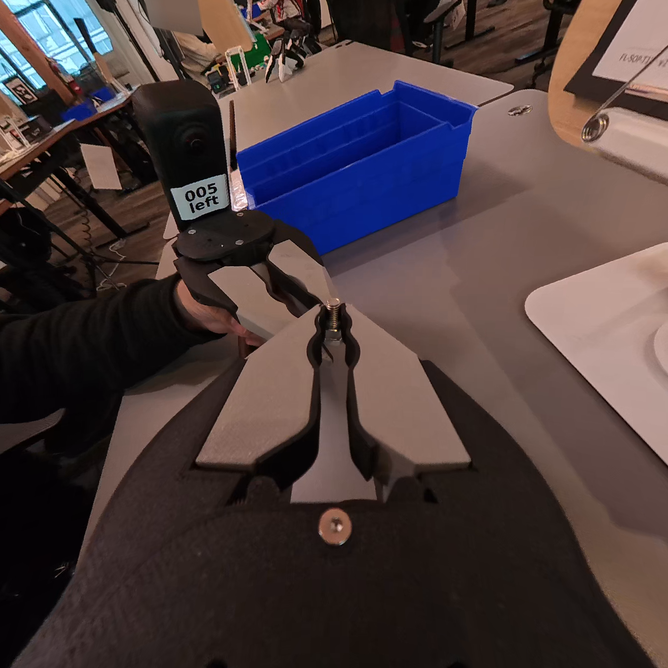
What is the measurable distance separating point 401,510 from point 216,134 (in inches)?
8.58

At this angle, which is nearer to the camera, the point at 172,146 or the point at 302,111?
the point at 172,146

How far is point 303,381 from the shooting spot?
3.41 inches

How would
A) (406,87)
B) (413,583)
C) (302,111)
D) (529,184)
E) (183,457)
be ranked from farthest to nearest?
(302,111)
(406,87)
(529,184)
(183,457)
(413,583)

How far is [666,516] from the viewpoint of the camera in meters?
0.16

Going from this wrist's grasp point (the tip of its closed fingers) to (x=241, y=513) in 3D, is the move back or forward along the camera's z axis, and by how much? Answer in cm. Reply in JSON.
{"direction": "back", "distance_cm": 10.1}

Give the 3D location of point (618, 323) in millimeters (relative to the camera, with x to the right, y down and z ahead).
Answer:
(232, -9, 229)

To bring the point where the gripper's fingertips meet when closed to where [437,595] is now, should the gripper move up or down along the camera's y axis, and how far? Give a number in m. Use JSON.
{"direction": "down", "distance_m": 0.054}

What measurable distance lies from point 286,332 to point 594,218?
1.233 ft

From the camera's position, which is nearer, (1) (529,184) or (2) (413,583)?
(2) (413,583)

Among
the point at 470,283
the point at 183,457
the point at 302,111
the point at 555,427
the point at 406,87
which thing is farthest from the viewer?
the point at 302,111

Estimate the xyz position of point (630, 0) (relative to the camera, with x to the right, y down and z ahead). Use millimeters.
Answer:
(149, -167, 140)

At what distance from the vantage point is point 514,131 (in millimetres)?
446

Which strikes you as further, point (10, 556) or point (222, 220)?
point (10, 556)

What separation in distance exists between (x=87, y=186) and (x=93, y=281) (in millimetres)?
3148

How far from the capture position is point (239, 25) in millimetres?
1214

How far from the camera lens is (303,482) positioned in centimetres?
22.9

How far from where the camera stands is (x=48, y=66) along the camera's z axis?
3244mm

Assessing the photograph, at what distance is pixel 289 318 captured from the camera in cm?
16.2

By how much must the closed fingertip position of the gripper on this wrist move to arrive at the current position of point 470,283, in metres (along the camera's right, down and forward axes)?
(0.146, -0.039, 0.146)

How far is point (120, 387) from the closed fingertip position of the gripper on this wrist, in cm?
32.7

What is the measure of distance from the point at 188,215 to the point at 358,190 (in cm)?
20.3

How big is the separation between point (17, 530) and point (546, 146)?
0.83 meters

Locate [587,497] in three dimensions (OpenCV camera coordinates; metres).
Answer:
(0.159, 0.103, 0.176)

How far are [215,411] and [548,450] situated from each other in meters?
0.23

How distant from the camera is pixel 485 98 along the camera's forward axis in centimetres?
54.2

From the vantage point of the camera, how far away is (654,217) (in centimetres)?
28.1
